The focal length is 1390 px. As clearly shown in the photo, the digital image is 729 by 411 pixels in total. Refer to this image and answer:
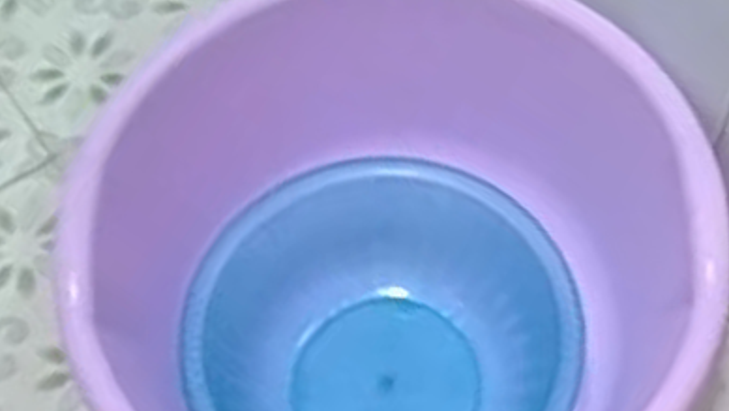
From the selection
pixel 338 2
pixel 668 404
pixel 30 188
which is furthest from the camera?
pixel 30 188

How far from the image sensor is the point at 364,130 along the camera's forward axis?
84.3cm

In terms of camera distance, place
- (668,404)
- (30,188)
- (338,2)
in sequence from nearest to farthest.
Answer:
(668,404)
(338,2)
(30,188)

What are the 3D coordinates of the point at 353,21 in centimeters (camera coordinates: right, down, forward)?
(-0.7, -10.7, 82.0)

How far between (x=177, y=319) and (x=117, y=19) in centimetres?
31.2

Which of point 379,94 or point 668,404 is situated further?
point 379,94

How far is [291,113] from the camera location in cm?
82.2

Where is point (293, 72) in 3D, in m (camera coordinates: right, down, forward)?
(-0.041, -0.077, 0.814)

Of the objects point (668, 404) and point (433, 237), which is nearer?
point (668, 404)

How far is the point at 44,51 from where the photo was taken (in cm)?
100.5

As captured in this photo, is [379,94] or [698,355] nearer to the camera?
[698,355]

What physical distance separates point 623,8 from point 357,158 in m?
0.30

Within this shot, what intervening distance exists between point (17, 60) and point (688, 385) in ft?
1.82

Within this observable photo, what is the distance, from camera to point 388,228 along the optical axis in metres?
0.89

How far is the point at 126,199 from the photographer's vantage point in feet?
2.54

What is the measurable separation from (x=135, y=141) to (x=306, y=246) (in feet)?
0.52

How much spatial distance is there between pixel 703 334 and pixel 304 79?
27.6 cm

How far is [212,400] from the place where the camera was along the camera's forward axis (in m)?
0.78

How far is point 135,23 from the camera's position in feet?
3.33

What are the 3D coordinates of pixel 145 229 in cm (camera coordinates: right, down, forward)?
(-12.2, 1.4, 78.0)

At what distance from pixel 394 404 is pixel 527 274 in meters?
0.12

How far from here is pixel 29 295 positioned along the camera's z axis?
0.92 metres

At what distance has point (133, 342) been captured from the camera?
75.0 cm
